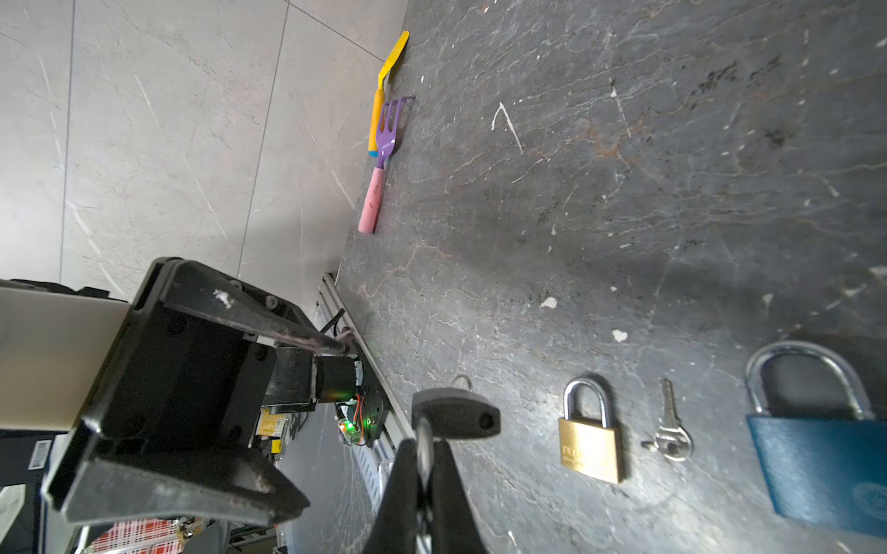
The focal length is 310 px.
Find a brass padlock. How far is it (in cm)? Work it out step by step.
Location: (589, 441)
Opposite edges: (559, 432), (617, 429)
Span in pixels = √((617 − 559)² + (432 − 429)²) = 58 px
Real span ≈ 3.4 cm
Depth = focal length × real span / span in pixels = 310 × 3.4 / 58 = 18.2 cm
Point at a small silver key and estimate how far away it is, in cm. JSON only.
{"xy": [672, 443], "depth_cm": 16.0}
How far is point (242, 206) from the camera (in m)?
0.613
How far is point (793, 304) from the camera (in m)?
0.134
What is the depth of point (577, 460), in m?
0.190
